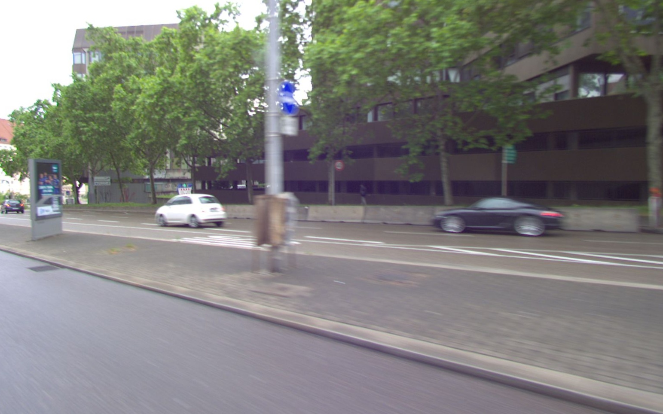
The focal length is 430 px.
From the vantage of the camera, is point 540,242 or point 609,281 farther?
point 540,242

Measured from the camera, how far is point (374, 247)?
11577 mm

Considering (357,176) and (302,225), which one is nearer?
(302,225)

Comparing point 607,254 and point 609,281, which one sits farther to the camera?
point 607,254

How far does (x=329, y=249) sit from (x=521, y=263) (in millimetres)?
4447

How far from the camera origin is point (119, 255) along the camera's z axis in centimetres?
979

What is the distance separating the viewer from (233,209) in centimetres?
1833

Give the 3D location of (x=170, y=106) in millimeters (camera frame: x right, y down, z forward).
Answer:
(-11064, -6697, 28460)

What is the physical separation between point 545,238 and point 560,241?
0.70m

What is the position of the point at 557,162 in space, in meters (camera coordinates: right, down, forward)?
(12.13, -2.35, 24.19)

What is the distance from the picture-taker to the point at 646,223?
1617cm

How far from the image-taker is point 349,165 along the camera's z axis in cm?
2632

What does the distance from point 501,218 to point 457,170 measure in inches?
535

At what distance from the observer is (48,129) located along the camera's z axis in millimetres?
48705

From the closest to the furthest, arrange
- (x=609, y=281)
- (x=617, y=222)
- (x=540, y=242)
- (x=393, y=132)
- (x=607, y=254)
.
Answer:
(x=609, y=281) < (x=607, y=254) < (x=540, y=242) < (x=617, y=222) < (x=393, y=132)

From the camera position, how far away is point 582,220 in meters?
13.5

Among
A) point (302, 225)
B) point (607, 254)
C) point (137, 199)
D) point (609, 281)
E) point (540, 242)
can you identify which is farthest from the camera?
point (137, 199)

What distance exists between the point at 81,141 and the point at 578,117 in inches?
1484

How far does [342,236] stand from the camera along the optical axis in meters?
14.6

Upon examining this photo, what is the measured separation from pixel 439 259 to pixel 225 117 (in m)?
25.9

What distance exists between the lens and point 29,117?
5265 cm

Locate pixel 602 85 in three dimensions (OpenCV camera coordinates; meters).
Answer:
(15.88, -6.96, 26.41)

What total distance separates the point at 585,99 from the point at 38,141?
54.3 m
